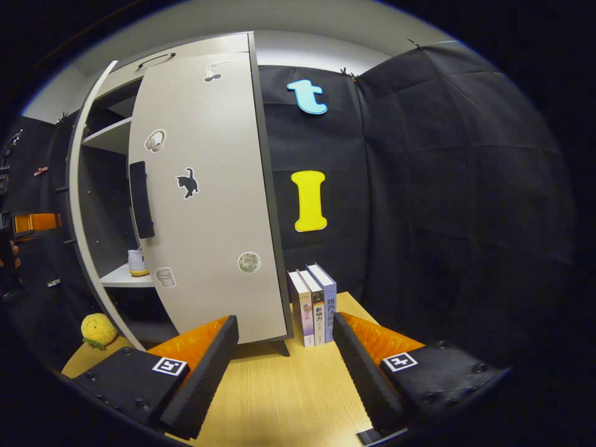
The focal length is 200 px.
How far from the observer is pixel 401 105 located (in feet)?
2.28

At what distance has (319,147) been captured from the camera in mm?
858

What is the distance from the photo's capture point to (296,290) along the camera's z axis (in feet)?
1.62

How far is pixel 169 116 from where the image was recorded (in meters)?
0.26

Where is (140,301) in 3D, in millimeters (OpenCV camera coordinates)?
(-562, 320, 492)

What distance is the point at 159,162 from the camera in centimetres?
27.0

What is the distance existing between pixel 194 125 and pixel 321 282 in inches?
19.87

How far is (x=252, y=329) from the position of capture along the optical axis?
388 mm

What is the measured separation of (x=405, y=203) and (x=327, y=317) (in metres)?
0.66

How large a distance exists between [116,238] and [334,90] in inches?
51.74

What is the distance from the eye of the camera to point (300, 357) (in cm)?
45.6

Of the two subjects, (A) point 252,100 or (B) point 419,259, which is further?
(B) point 419,259

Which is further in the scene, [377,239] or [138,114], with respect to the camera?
[377,239]

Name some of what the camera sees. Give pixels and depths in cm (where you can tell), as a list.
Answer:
- wooden table (280, 398)
- yellow plush toy (96, 329)
- shelf (120, 280): 32.3 cm

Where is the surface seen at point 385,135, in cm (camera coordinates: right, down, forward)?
(45.1, -50.6, 84.1)

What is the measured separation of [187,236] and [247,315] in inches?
9.09

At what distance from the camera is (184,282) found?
1.050ft

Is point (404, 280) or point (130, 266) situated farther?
point (404, 280)
